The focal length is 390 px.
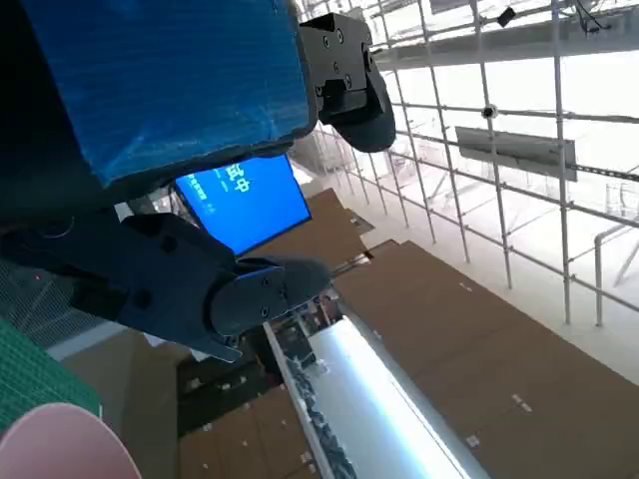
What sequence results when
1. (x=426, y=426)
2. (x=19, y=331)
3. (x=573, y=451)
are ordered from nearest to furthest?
(x=19, y=331)
(x=573, y=451)
(x=426, y=426)

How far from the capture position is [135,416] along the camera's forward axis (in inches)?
92.38

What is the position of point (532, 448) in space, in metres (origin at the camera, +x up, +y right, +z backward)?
(-1.015, 1.054, -1.904)

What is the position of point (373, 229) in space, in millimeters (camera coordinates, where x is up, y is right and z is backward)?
(166, 706, -4976)

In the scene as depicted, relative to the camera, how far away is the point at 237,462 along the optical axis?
2430mm

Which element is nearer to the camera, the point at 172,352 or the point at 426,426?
the point at 426,426

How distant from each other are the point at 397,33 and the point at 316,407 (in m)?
3.44

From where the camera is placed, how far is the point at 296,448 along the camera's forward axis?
241.2 cm

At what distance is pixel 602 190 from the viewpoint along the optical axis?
8.506ft

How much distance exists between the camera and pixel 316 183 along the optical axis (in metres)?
5.57

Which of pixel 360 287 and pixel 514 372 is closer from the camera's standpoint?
pixel 514 372

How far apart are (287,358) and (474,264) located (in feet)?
6.81

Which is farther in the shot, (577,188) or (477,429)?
(577,188)

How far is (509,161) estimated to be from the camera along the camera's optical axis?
3.18m

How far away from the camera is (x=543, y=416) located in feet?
6.62

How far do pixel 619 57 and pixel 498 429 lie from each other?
2156 mm

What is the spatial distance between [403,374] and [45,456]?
264.0 cm

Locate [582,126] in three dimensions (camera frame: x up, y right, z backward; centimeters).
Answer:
(75.9, 173.0, -253.6)

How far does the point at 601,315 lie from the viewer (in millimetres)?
2811

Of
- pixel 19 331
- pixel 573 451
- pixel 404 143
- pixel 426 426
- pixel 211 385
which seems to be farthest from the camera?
pixel 404 143

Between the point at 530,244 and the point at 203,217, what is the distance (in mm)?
2977

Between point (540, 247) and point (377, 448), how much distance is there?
81.57 inches

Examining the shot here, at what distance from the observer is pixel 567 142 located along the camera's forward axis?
265.1 centimetres
